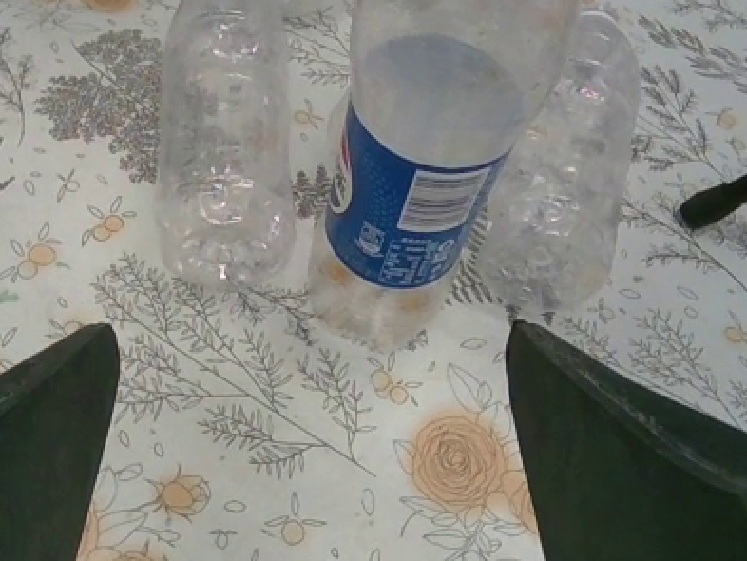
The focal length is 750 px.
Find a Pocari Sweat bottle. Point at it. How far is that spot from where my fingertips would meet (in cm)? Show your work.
Where the fingertips would meet: pixel (311, 342), depth: about 14.9 cm
Pocari Sweat bottle: pixel (466, 8), depth: about 18.5 cm
Ahead = object depth - fingertip depth = 18.5 - 14.9 = 3.6 cm
Right of the fingertips: about 3.8 cm
Down from the fingertips: about -7.8 cm
Straight-line distance = sqrt(ahead^2 + right^2 + down^2) = sqrt(3.6^2 + 3.8^2 + (-7.8)^2) = 9.4 cm
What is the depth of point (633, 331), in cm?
36.5
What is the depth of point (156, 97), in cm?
41.3
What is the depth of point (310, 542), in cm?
29.8
